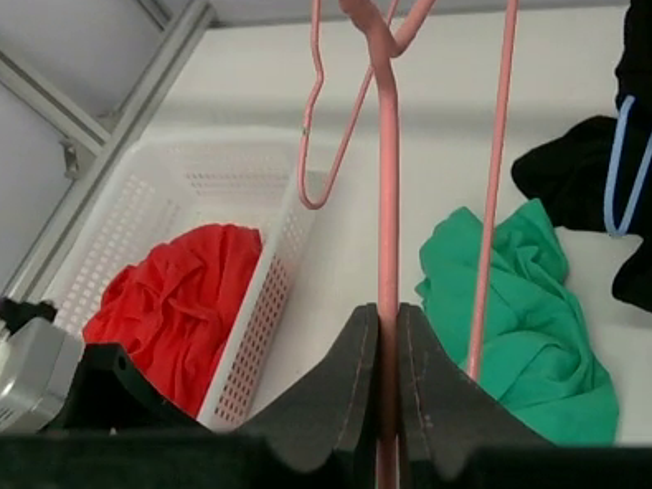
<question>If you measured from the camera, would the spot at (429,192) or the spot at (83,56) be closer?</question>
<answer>the spot at (429,192)</answer>
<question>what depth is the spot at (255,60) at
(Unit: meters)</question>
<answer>0.968 metres</answer>
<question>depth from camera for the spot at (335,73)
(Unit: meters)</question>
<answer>0.872 metres</answer>
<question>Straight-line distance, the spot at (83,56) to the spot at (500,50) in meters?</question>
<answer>0.635 metres</answer>
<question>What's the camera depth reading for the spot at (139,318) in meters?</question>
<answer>0.680 metres</answer>
